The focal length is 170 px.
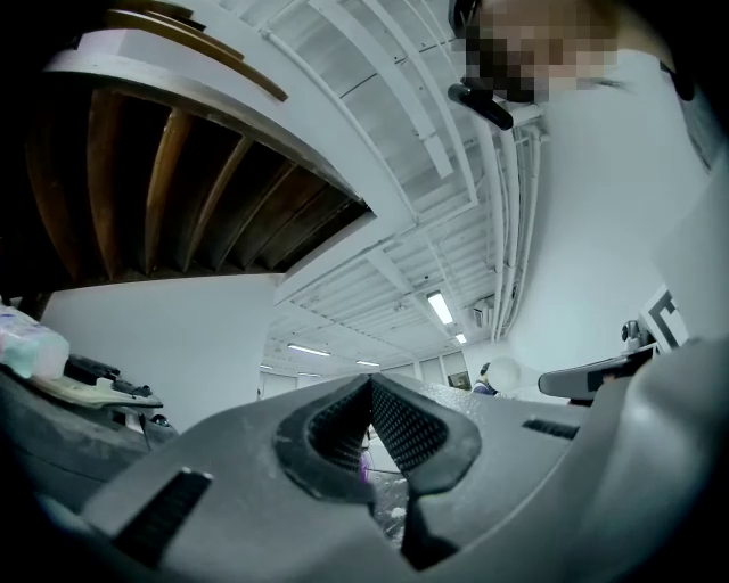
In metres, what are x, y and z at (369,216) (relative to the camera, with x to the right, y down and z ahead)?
(0.023, -0.616, 1.356)

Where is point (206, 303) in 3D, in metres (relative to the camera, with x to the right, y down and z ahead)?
(-1.330, 0.101, 1.127)

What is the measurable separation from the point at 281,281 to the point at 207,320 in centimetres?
91.5

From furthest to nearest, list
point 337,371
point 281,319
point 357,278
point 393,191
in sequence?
point 337,371
point 281,319
point 357,278
point 393,191

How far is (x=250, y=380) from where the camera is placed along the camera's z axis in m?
1.31

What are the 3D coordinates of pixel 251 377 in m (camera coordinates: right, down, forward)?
(-1.079, 0.807, 1.333)

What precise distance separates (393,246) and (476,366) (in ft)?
15.04

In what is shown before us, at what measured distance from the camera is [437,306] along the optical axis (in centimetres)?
237.7

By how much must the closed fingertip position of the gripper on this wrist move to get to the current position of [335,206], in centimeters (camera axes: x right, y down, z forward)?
(-24.3, -68.9, 109.4)

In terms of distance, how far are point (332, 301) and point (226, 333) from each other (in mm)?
1680

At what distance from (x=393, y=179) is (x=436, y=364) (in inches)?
205.74

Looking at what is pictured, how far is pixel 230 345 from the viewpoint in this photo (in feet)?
4.08

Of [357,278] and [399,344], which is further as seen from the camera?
[399,344]

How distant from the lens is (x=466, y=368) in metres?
4.40

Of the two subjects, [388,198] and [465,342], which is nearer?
[388,198]

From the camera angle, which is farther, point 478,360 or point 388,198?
point 478,360

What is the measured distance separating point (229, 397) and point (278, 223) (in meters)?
1.48

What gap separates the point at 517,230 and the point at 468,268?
1026 millimetres

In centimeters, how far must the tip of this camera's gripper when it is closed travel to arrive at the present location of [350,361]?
570.5

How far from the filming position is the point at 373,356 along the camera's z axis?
5412 millimetres

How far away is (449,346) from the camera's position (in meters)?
4.65

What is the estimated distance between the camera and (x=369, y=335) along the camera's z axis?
4116 mm

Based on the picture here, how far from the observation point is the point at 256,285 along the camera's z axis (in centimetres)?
162.8

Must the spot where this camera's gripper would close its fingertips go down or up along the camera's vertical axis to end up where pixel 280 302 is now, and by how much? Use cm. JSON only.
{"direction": "down", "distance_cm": 9.8}

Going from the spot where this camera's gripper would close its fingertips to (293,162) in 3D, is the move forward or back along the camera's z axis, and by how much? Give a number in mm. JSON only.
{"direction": "forward", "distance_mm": 564}

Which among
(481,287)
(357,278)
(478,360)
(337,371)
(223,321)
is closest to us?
(223,321)

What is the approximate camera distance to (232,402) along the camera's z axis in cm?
109.2
